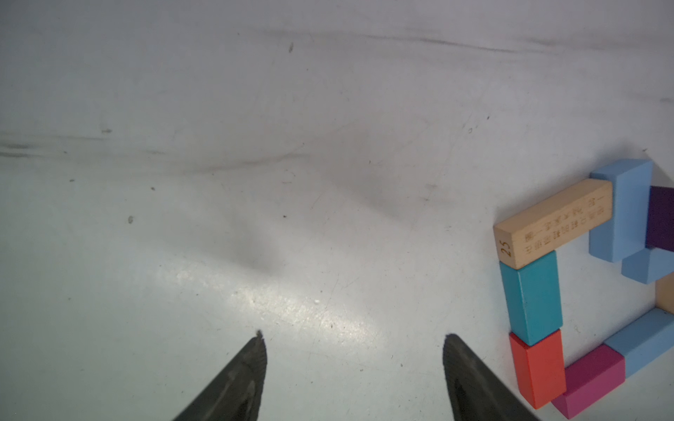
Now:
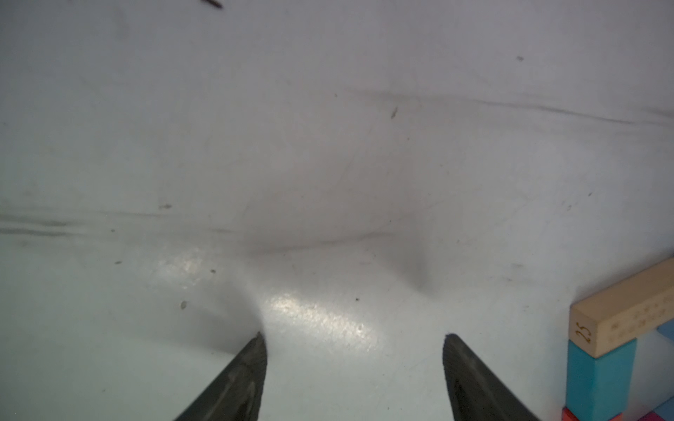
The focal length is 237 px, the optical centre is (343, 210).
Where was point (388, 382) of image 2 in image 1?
[327, 299]
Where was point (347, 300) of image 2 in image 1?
[276, 217]
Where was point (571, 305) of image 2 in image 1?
[494, 226]
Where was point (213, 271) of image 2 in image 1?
[152, 188]
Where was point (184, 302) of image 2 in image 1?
[131, 217]
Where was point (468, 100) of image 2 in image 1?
[354, 34]
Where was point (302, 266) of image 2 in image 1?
[230, 185]
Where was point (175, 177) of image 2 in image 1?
[111, 105]
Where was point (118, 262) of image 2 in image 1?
[71, 180]
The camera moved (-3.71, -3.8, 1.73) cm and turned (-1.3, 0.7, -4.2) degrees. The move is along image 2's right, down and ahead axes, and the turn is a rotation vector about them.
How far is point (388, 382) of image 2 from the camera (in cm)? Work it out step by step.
Same point in image 1: (327, 299)
Lens distortion: small, but non-square pixels can throw off triangulation
Estimated depth ≈ 12.0 cm
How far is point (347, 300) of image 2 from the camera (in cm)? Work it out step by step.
Same point in image 1: (276, 217)
Lens distortion: small
Corrected for the turn = (276, 217) rotated by (1.3, -0.7, 4.2) degrees = (273, 207)
Parallax in y = 207 − 300 = -93 px
Pixels from centre = 207 − 210 = -3 px
Depth = (focal length × move down − pixels from centre × move ahead) ÷ parallax = (237 × (-3.8) − (-3) × 1.73) ÷ (-93) = (-900.6 − (-5.19)) ÷ (-93) = -895.41 ÷ (-93) = 9.6 cm
